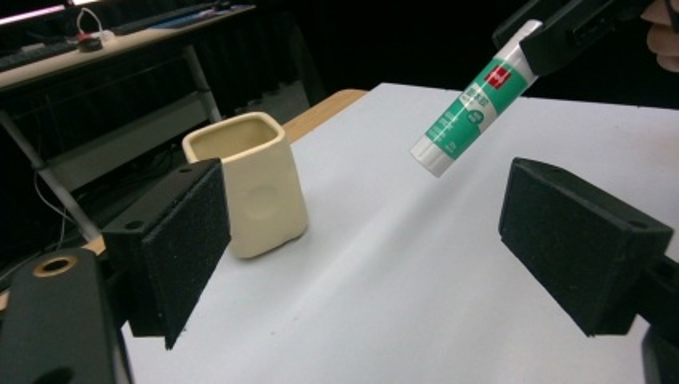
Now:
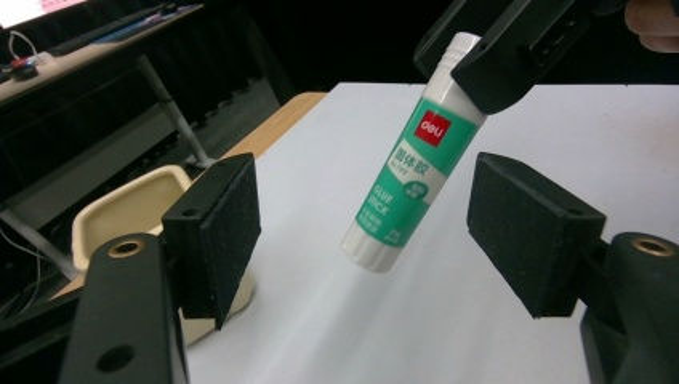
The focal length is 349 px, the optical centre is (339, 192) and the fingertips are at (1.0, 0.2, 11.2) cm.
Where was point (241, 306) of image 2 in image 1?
[296, 235]
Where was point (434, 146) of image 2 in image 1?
[496, 88]
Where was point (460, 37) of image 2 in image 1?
[529, 22]
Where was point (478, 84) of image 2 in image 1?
[535, 51]
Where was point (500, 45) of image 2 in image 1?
[555, 27]
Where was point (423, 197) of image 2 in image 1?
[479, 123]
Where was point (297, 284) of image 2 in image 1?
[343, 224]
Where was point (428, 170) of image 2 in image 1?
[487, 104]
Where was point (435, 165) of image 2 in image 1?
[492, 102]
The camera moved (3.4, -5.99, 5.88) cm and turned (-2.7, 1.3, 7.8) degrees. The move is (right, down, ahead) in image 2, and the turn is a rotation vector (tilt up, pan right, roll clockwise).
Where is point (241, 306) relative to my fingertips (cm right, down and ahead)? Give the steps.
Same point in image 1: (296, 235)
Lens distortion: small
With the camera's turn undone = (296, 235) rotated by (2.7, -1.3, -7.8) degrees = (293, 224)
Shift in y = 224 - 306 = -82 px
Pixels from centre = 224 - 192 = 32 px
Depth = (focal length × move down - pixels from centre × move ahead) / shift = (349 × (-5.99) - 32 × 5.88) / (-82) = (-2090.51 - 188.16) / (-82) = -2278.67 / (-82) = 27.8 cm
Right of the camera = (x - centre x) × depth / focal length = (241 - 339) × 27.8 / 349 = -7.8 cm
Down from the camera = (y - centre y) × depth / focal length = (306 - 192) × 27.8 / 349 = 9.1 cm
Offset = (right, down, depth) - fingertips = (-7.8, 9.1, 27.8) - (1.0, 0.2, 11.2) = (-8.8, 8.9, 16.6) cm
Between the fingers? no
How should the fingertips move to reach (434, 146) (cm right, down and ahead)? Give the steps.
Same point in image 1: (496, 88)
Lens distortion: small
With the camera's turn undone = (496, 88) rotated by (2.7, -1.3, -7.8) degrees = (472, 51)
Shift in y = 51 - 146 = -95 px
Pixels from centre = 51 - 192 = -141 px
Depth = (focal length × move down - pixels from centre × move ahead) / shift = (349 × (-5.99) - (-141) × 5.88) / (-95) = (-2090.51 - (-829.08)) / (-95) = -1261.43 / (-95) = 13.3 cm
Right of the camera = (x - centre x) × depth / focal length = (434 - 339) × 13.3 / 349 = 3.6 cm
Down from the camera = (y - centre y) × depth / focal length = (146 - 192) × 13.3 / 349 = -1.8 cm
Offset = (right, down, depth) - fingertips = (3.6, -1.8, 13.3) - (1.0, 0.2, 11.2) = (2.6, -2.0, 2.1) cm
Between the fingers? no
